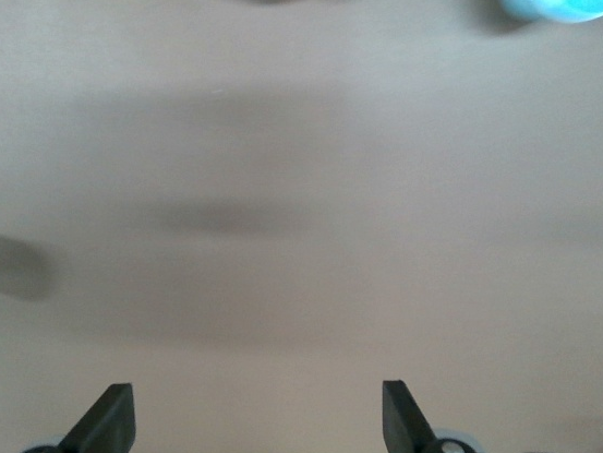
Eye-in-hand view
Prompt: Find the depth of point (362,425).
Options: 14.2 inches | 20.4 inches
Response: 20.4 inches

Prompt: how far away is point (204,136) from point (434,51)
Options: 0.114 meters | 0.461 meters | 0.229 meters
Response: 0.229 meters

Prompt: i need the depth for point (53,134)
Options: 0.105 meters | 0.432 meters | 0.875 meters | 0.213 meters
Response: 0.432 meters

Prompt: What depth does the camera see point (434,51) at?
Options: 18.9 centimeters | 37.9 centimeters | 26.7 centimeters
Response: 37.9 centimeters

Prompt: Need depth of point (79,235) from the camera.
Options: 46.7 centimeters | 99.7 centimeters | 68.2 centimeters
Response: 46.7 centimeters

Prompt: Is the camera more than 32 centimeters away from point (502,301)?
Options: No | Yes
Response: Yes

